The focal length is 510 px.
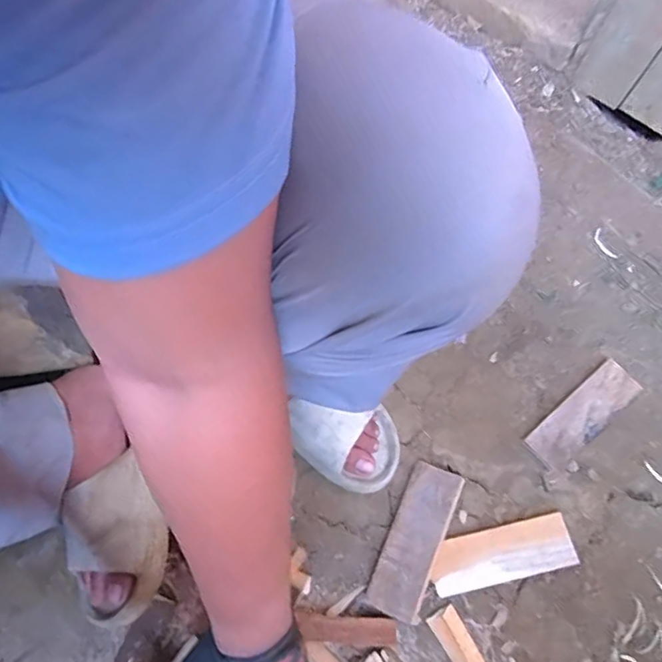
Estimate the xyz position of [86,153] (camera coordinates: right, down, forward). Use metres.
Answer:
(-0.076, -0.055, 0.158)

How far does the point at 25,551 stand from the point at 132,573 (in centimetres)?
18.0

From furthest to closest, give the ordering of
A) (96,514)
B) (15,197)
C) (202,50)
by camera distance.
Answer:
(96,514)
(15,197)
(202,50)

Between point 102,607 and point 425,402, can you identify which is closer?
point 102,607

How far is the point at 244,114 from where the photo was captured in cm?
17.4

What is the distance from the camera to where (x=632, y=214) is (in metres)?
0.78

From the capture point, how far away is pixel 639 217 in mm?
783

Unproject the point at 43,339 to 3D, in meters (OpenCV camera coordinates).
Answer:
(-0.330, 0.010, 0.584)

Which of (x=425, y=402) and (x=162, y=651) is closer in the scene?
(x=162, y=651)

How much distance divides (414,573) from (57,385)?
18.13 inches

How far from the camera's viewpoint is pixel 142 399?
0.842ft

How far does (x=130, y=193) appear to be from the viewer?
0.17m

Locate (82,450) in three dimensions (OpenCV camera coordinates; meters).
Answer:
(-0.270, 0.130, 0.552)

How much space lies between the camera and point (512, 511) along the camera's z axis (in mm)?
643

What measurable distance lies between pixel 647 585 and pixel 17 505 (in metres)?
0.73

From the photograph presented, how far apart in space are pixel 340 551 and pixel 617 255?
23.15 inches

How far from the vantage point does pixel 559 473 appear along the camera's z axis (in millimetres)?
663

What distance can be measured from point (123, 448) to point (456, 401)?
428mm

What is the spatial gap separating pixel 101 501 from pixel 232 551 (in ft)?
1.02

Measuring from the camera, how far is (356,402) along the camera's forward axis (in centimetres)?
50.6

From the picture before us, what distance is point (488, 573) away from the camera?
2.000 feet

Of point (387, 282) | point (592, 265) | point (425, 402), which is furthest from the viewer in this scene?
point (592, 265)

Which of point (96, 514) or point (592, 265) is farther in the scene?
point (592, 265)
